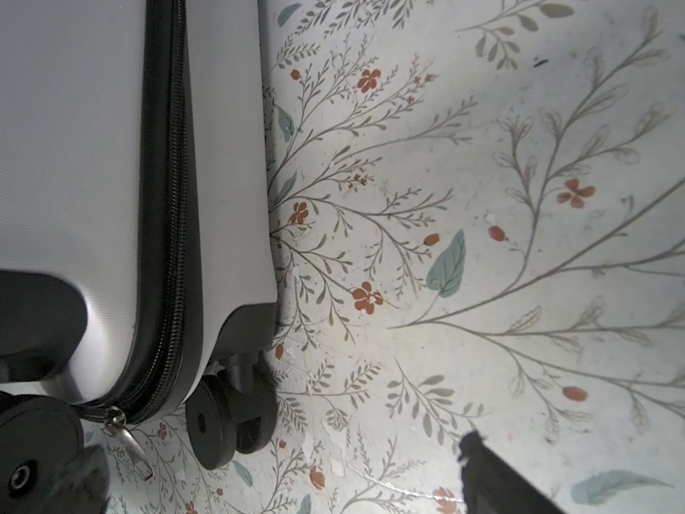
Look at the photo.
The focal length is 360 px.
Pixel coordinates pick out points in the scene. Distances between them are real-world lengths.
> Please compute the straight-line distance between the point at (636, 98) and the point at (305, 150). Reply in plain English.
Roughly 17 cm.
> Report the depth value at the point at (305, 264). Reply in plain English.
Approximately 25 cm.
> What's the distance from my viewpoint to the point at (305, 150)? Reply in plain English.
Roughly 25 cm from the viewpoint.
> nearer the camera? the point at (636, 98) or the point at (437, 204)
Reply in plain English.
The nearer one is the point at (636, 98).
> Find the depth of the point at (83, 167). Reply in plain English.
About 14 cm from the camera.
> Looking at this photo, what's the depth of the point at (404, 253)? Reply in plain English.
Its depth is about 21 cm.
